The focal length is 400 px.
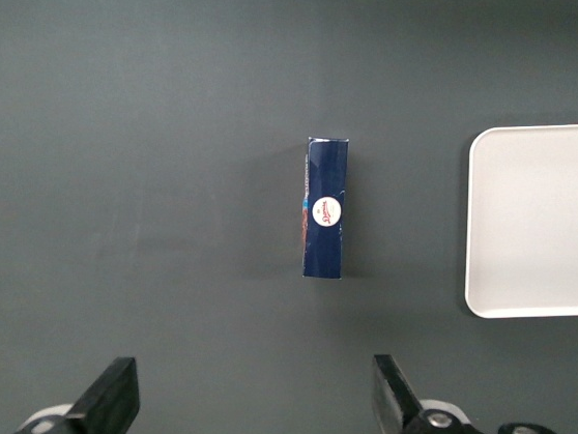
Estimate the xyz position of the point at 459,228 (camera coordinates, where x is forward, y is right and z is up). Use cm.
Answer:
(56.1, 23.6, -1.6)

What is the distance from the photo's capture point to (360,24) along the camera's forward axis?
528mm

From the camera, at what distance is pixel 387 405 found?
0.12 metres

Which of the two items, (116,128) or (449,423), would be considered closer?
(449,423)

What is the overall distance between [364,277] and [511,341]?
0.23 metres

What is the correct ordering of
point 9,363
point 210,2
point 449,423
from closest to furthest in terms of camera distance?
point 449,423, point 210,2, point 9,363

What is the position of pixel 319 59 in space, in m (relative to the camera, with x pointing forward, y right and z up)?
(0.534, 0.040, 0.207)

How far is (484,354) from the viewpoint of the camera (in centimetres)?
58.1

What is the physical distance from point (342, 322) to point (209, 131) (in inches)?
12.86

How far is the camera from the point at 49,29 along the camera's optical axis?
20.71 inches

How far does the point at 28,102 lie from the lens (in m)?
0.54

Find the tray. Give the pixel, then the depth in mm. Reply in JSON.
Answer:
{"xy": [541, 222], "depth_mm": 556}

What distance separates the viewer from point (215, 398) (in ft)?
1.93

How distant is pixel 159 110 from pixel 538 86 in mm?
505

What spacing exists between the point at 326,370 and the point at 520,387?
286 millimetres

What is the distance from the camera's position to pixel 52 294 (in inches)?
22.46

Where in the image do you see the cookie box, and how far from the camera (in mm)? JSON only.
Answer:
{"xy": [324, 208], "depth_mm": 442}

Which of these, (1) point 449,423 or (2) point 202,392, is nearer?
(1) point 449,423

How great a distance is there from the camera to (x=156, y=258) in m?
0.56
